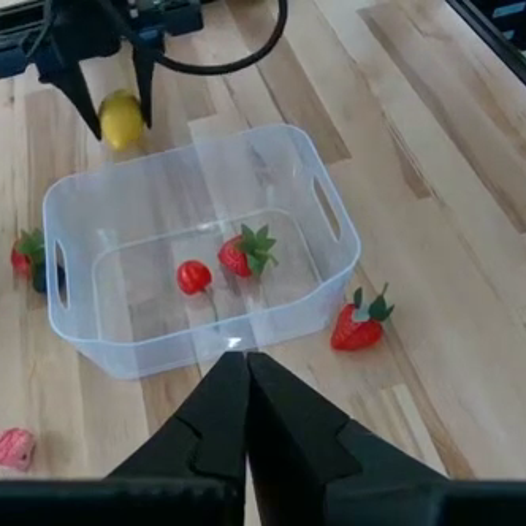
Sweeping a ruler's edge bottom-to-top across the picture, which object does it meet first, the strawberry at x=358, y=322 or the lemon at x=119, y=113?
the strawberry
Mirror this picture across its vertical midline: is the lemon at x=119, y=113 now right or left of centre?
right
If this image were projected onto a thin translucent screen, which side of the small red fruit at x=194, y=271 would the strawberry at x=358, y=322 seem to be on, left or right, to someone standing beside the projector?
right
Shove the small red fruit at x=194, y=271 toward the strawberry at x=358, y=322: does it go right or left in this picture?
right
